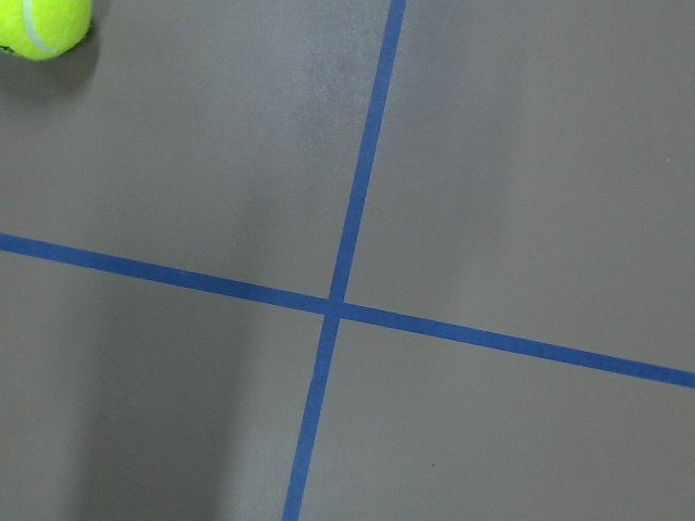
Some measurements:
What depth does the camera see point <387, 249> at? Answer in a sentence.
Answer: Point <387, 249> lies at roughly 323 millimetres from the camera.
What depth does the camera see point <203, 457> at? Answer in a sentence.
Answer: Point <203, 457> lies at roughly 307 millimetres from the camera.
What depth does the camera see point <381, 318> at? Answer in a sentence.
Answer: Point <381, 318> lies at roughly 321 millimetres from the camera.
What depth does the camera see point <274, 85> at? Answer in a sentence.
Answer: Point <274, 85> lies at roughly 322 millimetres from the camera.
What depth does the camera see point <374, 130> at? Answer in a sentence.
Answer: Point <374, 130> lies at roughly 326 millimetres from the camera.
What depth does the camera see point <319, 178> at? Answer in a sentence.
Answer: Point <319, 178> lies at roughly 321 millimetres from the camera.
